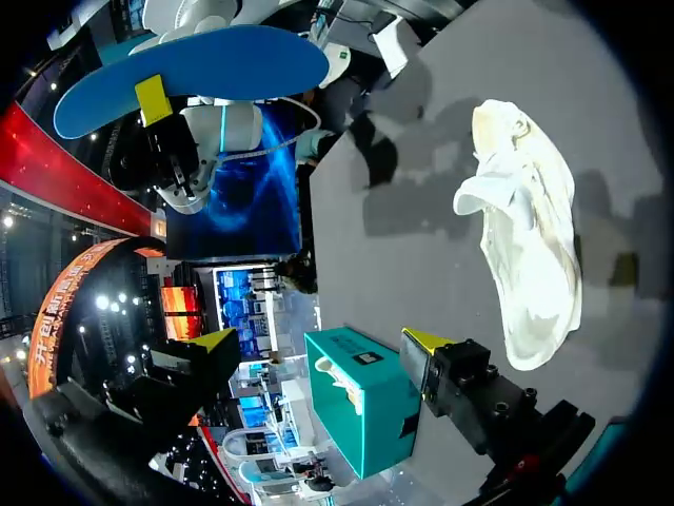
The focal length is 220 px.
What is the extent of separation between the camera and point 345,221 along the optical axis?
0.664 metres

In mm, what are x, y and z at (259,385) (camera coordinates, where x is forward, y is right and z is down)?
(5901, -2230, 4190)

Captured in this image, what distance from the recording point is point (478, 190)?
11.5 cm

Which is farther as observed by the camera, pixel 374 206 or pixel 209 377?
pixel 374 206

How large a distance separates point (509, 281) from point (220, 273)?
6618 mm

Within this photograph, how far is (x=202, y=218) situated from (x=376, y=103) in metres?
2.022

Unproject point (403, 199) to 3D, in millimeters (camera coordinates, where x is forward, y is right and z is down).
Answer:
(416, 145, -104)

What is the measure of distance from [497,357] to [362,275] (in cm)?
40.6

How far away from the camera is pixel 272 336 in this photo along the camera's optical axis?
596.3 cm

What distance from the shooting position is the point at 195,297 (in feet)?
18.073

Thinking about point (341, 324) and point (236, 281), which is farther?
point (236, 281)

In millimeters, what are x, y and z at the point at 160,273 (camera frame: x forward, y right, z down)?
(5046, -4879, 604)

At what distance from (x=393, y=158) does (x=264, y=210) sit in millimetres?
1983

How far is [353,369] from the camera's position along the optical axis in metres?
0.397

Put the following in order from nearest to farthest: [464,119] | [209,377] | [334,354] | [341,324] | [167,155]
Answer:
[209,377] → [167,155] → [464,119] → [334,354] → [341,324]

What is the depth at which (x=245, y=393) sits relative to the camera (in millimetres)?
5577

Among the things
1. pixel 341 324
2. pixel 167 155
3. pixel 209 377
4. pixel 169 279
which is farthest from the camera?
pixel 169 279

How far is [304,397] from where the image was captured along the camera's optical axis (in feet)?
13.655

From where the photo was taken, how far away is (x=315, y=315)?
12.418ft

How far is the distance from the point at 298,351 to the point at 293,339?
1.149 feet

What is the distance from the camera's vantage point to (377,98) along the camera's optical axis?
17.43 inches

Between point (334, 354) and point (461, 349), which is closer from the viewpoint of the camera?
point (461, 349)

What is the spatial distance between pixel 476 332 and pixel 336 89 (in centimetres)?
279.9
